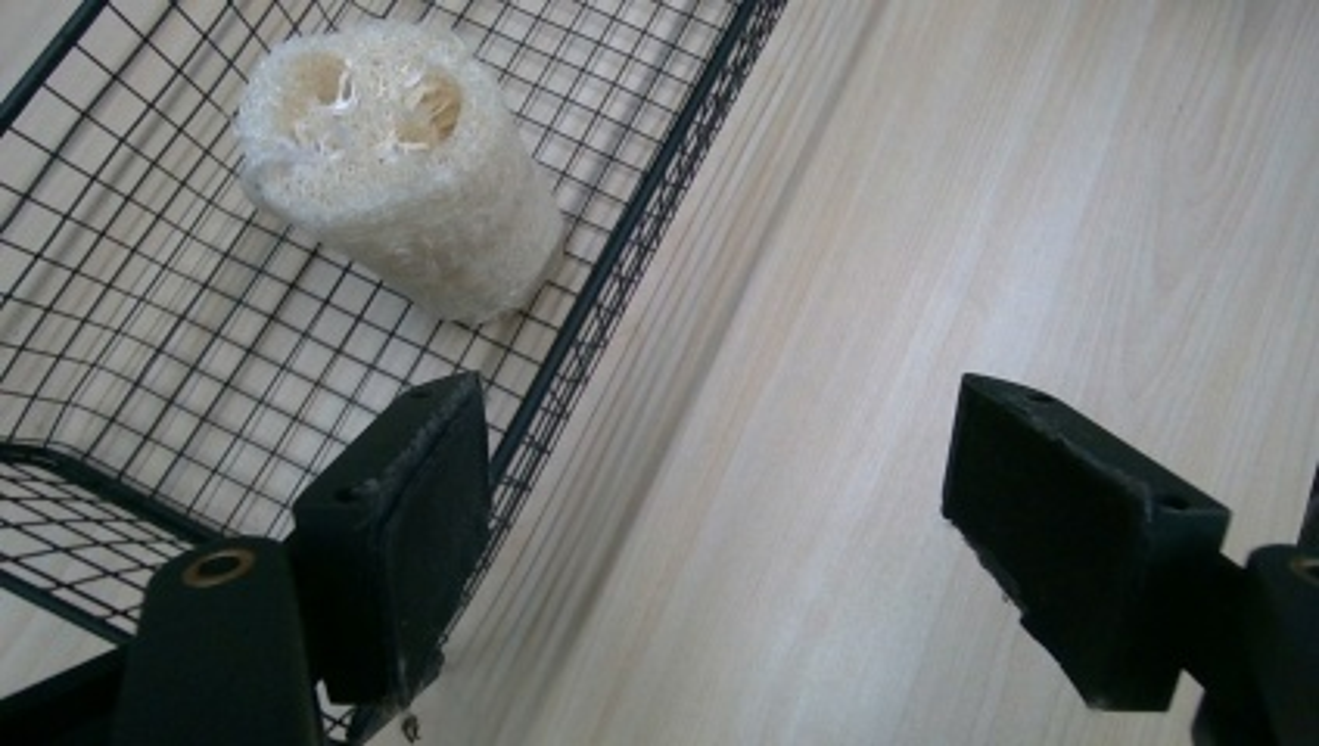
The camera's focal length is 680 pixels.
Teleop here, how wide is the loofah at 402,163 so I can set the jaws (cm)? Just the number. 5.8
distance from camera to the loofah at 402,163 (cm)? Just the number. 15.3
